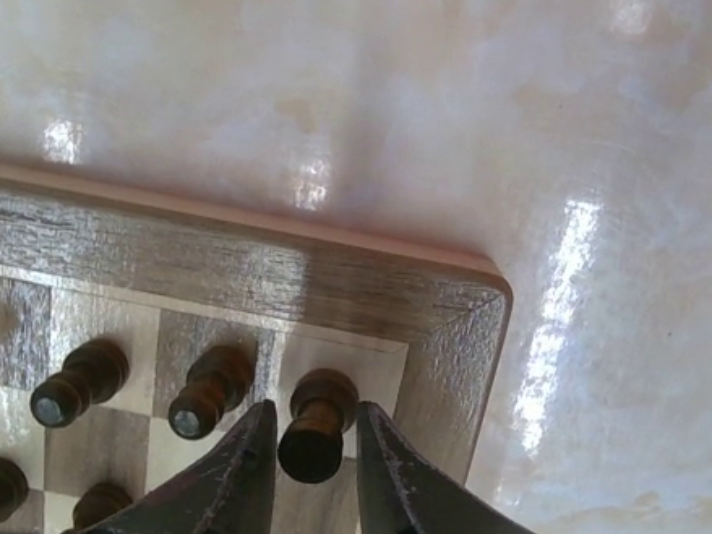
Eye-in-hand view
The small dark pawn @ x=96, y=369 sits 55 mm from the gripper's fingertips.
